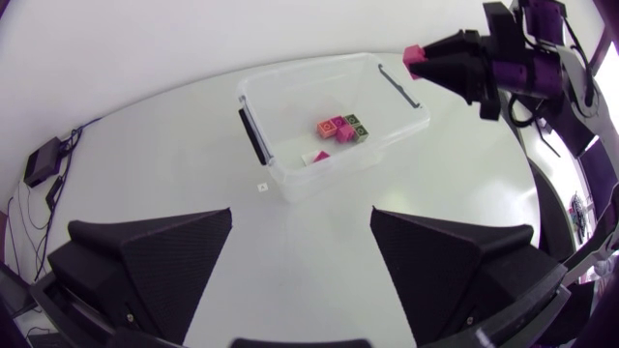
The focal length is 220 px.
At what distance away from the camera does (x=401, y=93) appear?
14.59 inches

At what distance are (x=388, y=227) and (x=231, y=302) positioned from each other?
34.6 cm

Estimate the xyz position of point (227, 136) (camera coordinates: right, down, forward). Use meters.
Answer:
(-0.165, -0.047, 0.477)

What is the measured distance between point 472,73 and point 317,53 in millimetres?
588

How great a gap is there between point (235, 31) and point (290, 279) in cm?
59.2

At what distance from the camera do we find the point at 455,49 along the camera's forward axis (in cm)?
19.3

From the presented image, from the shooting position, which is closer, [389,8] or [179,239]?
[179,239]

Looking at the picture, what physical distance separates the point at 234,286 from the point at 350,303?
206 mm

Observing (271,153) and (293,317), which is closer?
(271,153)

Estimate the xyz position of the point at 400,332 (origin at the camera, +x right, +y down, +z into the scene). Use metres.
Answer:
(0.191, 0.332, 0.286)

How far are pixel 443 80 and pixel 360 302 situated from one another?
36.9 centimetres

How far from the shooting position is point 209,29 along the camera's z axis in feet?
1.513

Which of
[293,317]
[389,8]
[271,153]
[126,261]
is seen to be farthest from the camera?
[389,8]

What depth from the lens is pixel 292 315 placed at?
0.304 metres

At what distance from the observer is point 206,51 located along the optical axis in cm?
51.3

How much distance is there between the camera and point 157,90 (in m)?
0.537

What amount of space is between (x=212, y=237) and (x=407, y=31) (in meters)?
0.917

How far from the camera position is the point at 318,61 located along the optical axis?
361 millimetres

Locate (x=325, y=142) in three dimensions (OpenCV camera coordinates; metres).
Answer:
(0.056, -0.034, 0.487)

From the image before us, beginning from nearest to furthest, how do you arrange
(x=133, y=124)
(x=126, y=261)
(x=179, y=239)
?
1. (x=126, y=261)
2. (x=179, y=239)
3. (x=133, y=124)

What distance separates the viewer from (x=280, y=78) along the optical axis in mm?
347

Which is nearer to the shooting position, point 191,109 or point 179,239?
point 179,239

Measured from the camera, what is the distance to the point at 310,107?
1.428 ft
